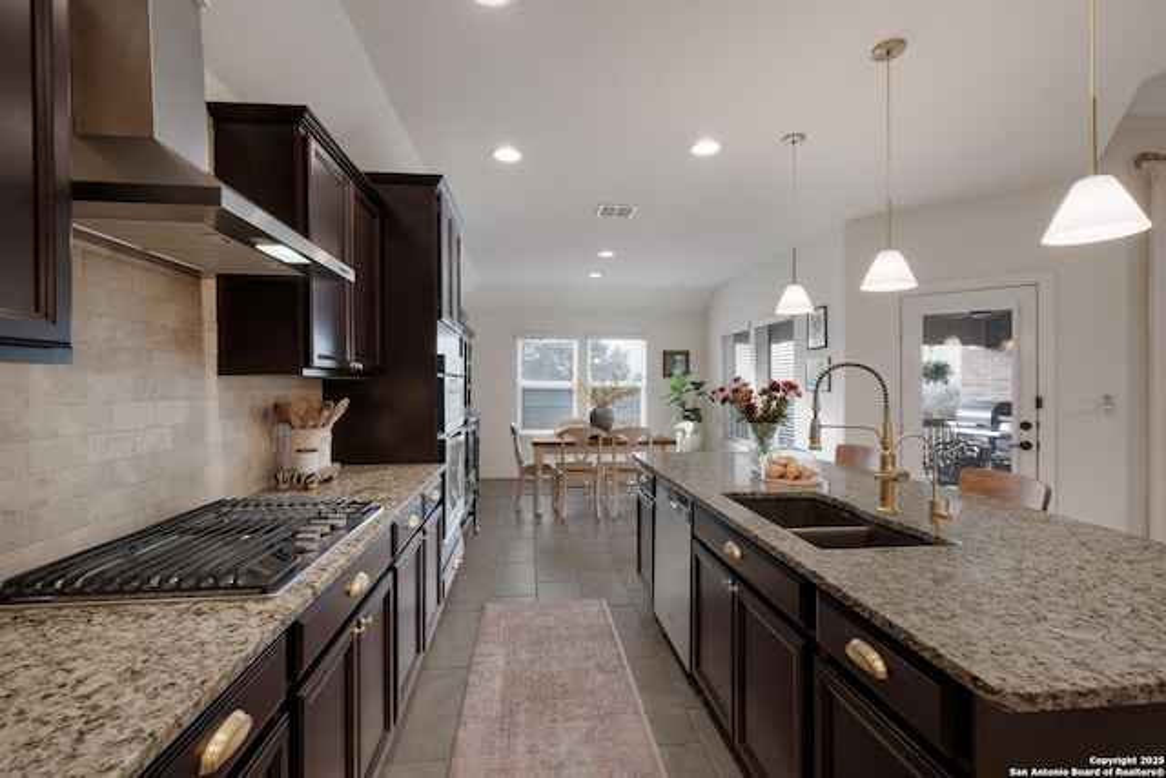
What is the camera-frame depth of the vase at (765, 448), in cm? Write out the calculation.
Edges: (756, 422), (760, 474)
Physical size across the line of sight ≈ 25.8 cm
Size in pixels = √((760 − 756)² + (474 − 422)²) = 52 px
Focal length ≈ 500 px
Depth = focal length × physical size ÷ size in pixels = 500 × 25.8 ÷ 52 = 248.1 cm
